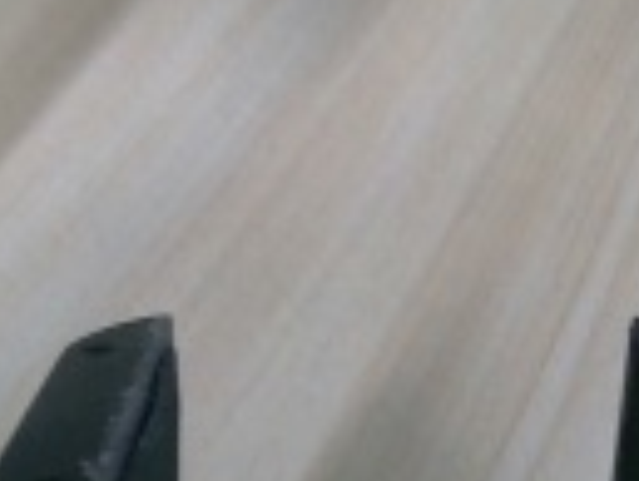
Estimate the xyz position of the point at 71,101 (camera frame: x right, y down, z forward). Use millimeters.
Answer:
(-38, -21, 165)

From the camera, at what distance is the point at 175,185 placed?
0.161 m

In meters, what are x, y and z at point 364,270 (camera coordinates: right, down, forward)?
(0.006, 0.005, 0.158)

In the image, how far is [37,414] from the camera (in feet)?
0.263

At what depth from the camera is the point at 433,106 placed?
0.565 feet

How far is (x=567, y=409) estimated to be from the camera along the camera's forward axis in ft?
0.498

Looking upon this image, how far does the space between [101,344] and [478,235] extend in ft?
0.270

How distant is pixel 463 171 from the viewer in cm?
16.8

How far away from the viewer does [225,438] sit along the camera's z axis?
5.69 inches

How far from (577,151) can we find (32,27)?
3.44 inches

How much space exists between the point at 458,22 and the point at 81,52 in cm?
6.1

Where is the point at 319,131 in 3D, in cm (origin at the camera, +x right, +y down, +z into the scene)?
(0.0, -1.6, 16.8)

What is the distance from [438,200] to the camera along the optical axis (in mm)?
165

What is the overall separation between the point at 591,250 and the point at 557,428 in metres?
0.029

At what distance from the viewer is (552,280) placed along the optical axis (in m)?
0.161

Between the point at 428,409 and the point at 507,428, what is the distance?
0.038 feet

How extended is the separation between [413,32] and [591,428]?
70mm

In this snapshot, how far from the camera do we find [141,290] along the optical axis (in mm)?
152
